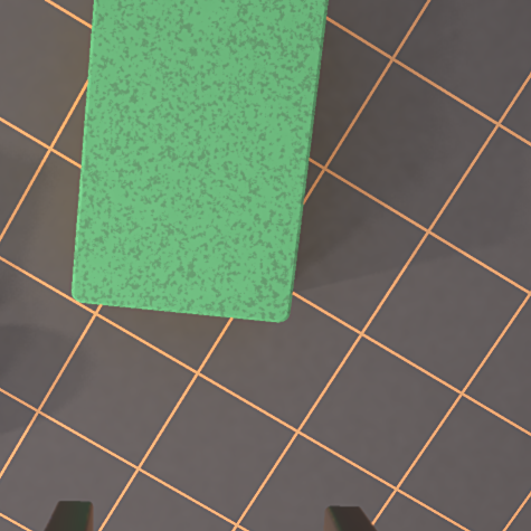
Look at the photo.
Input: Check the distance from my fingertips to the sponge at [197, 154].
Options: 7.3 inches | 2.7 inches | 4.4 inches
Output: 4.4 inches
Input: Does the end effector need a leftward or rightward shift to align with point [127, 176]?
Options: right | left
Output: left
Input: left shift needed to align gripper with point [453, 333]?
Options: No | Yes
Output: No
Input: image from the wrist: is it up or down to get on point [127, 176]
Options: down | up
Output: up
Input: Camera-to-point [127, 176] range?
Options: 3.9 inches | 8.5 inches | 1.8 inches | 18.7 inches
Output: 8.5 inches
